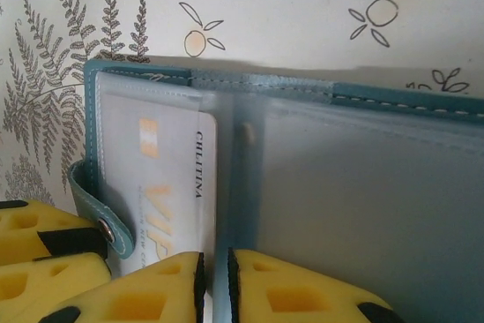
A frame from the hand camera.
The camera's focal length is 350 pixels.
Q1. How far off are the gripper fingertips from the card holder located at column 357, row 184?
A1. Roughly 1.8 inches.

